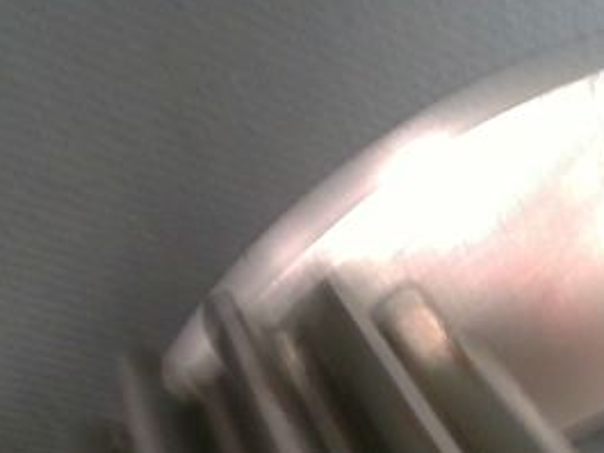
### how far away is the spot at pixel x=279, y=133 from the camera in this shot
8.4 cm

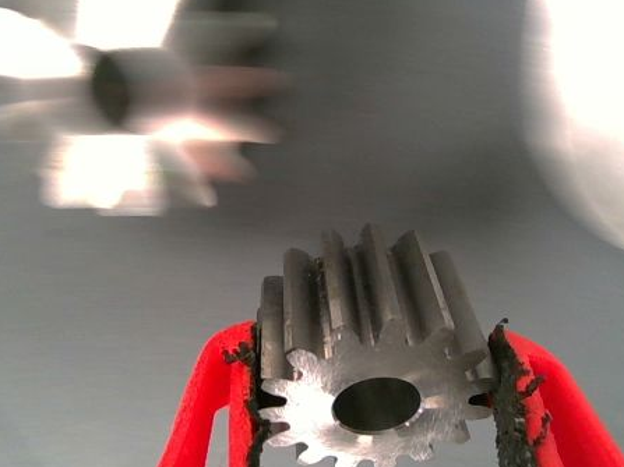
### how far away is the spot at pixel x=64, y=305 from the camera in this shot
15.7 cm

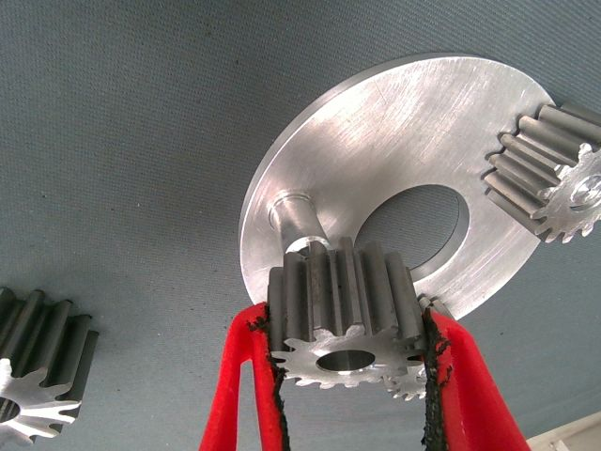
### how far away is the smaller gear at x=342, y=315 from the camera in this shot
8.2 cm

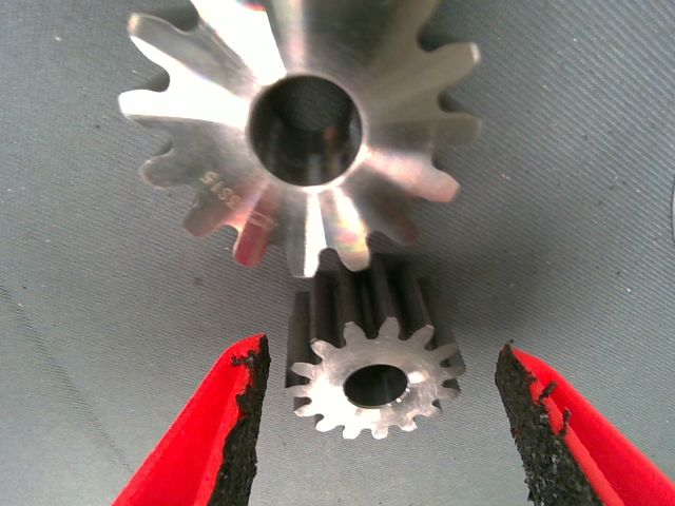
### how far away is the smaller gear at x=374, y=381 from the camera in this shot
10.4 cm

